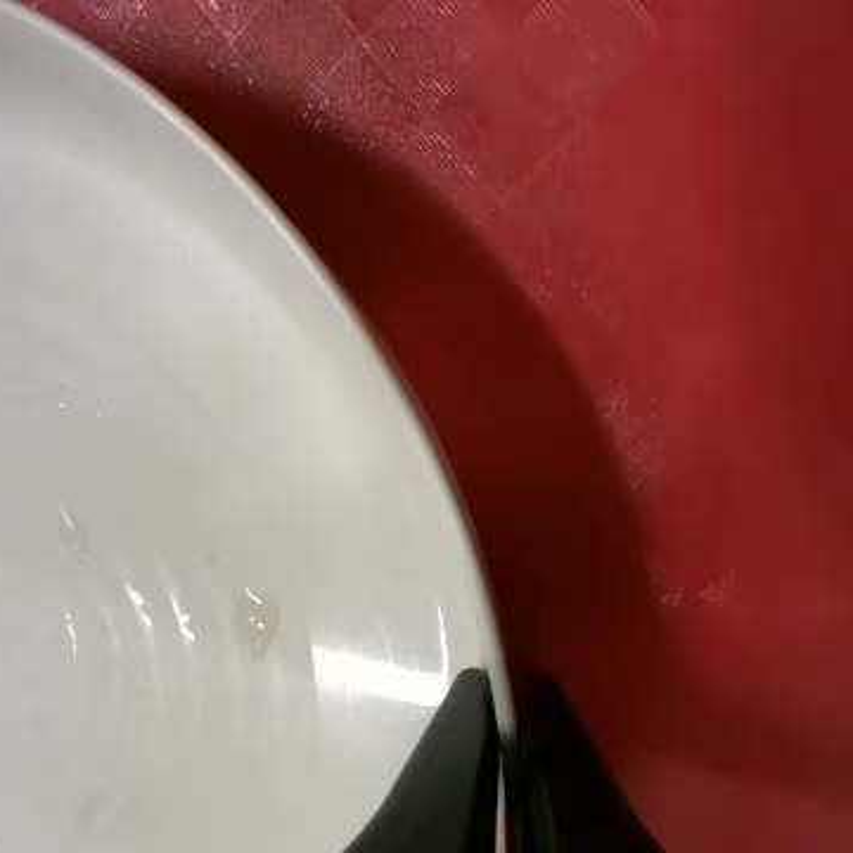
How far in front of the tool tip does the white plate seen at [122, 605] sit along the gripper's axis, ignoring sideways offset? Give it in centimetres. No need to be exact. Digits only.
2
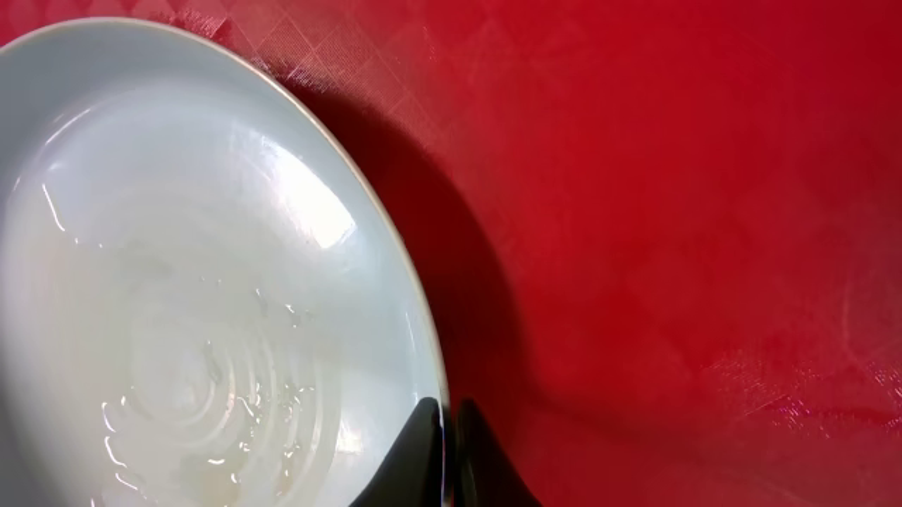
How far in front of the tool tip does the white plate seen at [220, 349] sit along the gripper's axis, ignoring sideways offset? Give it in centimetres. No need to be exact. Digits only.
3
